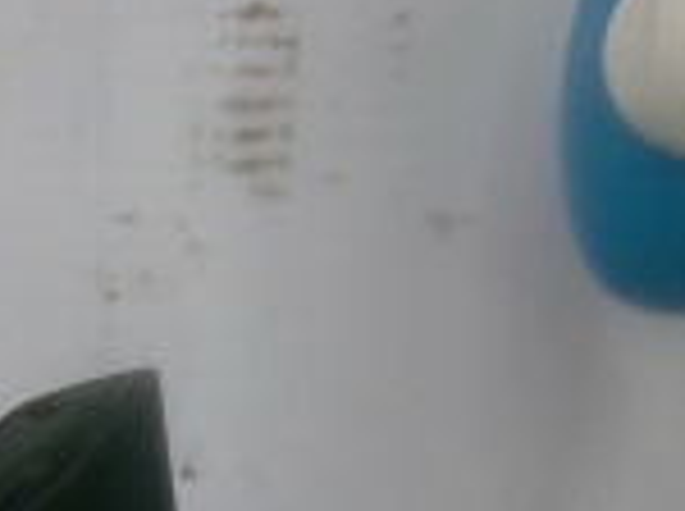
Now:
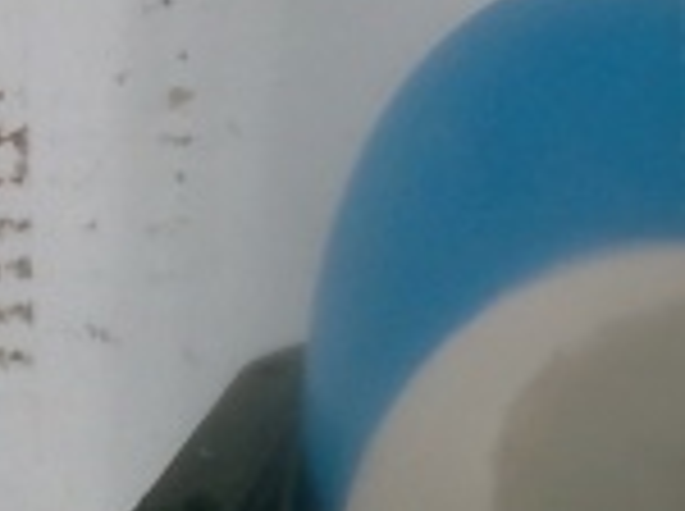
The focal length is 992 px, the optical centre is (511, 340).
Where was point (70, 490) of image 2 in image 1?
[303, 287]
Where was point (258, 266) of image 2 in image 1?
[445, 135]
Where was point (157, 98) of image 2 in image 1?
[387, 18]
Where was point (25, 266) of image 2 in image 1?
[287, 130]
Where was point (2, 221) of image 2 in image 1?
[274, 99]
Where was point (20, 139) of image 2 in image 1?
[292, 43]
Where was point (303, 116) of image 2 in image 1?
[484, 34]
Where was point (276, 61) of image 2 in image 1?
out of view
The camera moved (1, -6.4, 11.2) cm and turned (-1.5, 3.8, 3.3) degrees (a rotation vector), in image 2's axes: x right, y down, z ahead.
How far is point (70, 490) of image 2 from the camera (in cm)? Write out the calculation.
Same point in image 1: (303, 287)
Lens distortion: small
With the camera's turn undone = (303, 287) rotated by (1.5, -3.8, -3.3) degrees = (229, 274)
Shift in y = 274 − 490 = -216 px
Pixels from centre = 274 − 340 = -66 px
Depth = (focal length × move down − pixels from centre × move ahead) / shift = (992 × (-6.4) − (-66) × 11.2) / (-216) = (-6348.8 − (-739.2)) / (-216) = -5609.6 / (-216) = 26.0 cm
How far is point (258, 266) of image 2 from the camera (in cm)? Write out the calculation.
Same point in image 1: (445, 135)
Lens distortion: small
With the camera's turn undone = (445, 135) rotated by (1.5, -3.8, -3.3) degrees = (365, 112)
Shift in y = 112 − 266 = -154 px
Pixels from centre = 112 − 340 = -228 px
Depth = (focal length × move down − pixels from centre × move ahead) / shift = (992 × (-6.4) − (-228) × 11.2) / (-154) = (-6348.8 − (-2553.6)) / (-154) = -3795.2 / (-154) = 24.6 cm
